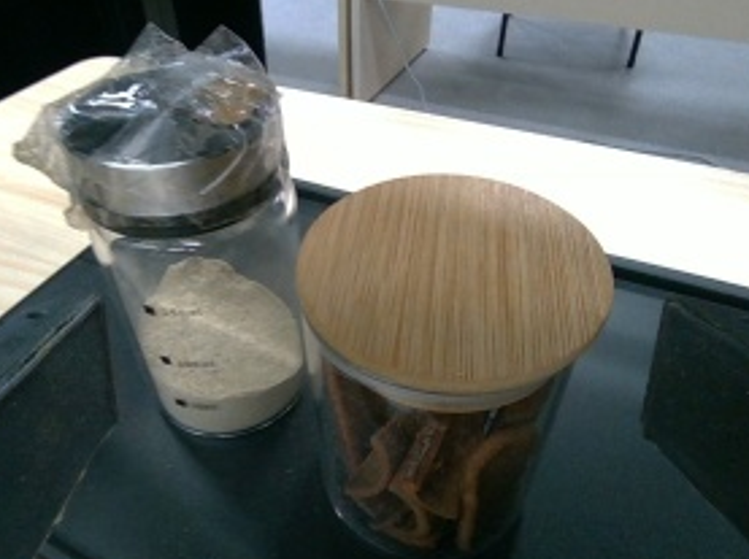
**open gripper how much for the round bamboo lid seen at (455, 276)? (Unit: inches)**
Approximately 2.6 inches.

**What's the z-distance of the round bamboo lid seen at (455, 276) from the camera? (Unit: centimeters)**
The camera is 12.7 centimeters from the round bamboo lid seen at (455, 276).

